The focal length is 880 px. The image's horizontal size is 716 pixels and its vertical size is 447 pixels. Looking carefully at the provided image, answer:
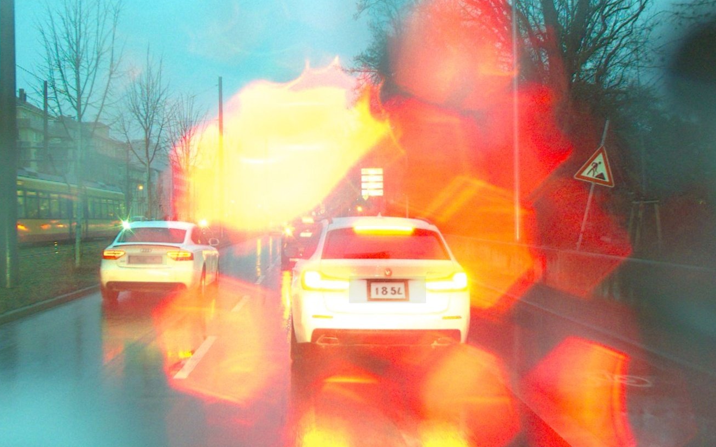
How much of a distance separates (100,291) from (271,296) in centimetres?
726

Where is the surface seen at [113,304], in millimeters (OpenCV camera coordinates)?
(-4024, 1266, 14397)

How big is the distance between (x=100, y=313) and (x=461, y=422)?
26.5 ft

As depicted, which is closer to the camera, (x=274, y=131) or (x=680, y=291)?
(x=680, y=291)

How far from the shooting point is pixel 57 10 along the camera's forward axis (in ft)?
69.6

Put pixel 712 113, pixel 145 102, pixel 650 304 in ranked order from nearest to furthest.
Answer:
1. pixel 650 304
2. pixel 712 113
3. pixel 145 102

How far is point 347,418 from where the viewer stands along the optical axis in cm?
800

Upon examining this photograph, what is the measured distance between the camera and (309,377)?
8004 millimetres

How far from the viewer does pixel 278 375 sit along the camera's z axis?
802cm

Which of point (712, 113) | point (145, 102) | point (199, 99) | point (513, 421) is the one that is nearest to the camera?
point (513, 421)

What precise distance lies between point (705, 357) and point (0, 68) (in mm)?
13155

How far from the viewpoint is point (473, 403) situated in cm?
807

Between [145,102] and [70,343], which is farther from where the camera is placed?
[145,102]

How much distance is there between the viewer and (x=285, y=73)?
72.9 m

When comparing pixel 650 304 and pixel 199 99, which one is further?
pixel 199 99

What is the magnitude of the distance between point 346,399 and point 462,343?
1183 mm

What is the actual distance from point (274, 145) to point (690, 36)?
59.9 m

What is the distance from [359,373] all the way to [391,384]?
30cm

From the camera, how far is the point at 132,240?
1447 cm

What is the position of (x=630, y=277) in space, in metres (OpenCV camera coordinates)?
(4.06, 0.77, 13.38)

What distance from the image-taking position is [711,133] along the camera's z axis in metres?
16.0

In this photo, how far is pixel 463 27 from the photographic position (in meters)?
26.5

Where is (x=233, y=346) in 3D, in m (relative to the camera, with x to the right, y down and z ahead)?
(-1.14, 1.07, 8.06)
